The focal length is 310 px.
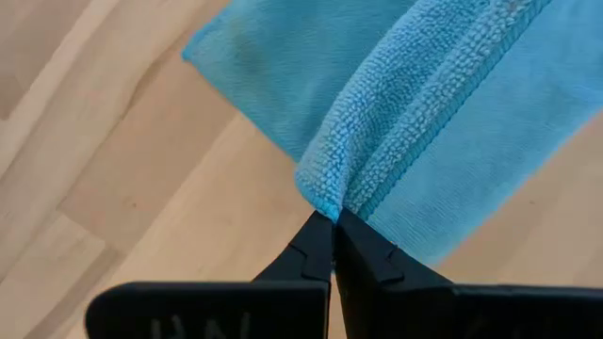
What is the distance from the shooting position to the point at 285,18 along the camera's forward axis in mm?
163

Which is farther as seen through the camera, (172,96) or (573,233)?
(573,233)

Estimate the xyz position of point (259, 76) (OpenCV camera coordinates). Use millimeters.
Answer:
(-25, -53, 168)

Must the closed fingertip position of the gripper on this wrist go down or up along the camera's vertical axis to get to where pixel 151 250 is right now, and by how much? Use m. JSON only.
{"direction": "down", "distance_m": 0.026}

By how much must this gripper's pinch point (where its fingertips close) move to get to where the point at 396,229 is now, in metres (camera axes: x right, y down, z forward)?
(0.043, 0.014, 0.066)

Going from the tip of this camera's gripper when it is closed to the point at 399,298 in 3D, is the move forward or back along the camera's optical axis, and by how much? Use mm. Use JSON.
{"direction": "back", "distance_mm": 58}

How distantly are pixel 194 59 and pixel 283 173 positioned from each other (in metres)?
0.079

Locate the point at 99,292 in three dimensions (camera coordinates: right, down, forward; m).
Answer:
(-0.122, 0.071, 0.179)

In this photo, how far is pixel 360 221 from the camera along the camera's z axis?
91 mm

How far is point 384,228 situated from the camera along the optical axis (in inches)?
6.85

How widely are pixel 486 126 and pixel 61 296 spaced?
10.52 inches

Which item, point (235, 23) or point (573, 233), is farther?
point (573, 233)

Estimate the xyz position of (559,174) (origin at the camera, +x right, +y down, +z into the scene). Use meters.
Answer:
(0.159, 0.001, 0.188)

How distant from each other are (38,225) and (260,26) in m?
0.168

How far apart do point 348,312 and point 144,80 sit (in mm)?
155

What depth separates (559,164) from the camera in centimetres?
18.7

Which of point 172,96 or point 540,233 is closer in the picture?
point 172,96

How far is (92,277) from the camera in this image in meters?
0.178

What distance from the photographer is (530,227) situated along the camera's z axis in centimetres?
19.2

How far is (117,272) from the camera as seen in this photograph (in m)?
0.178

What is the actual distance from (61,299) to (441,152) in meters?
0.238

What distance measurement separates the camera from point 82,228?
0.174 metres

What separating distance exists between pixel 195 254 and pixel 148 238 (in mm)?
29

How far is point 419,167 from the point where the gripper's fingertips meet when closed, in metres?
0.087

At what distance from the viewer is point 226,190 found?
0.577ft
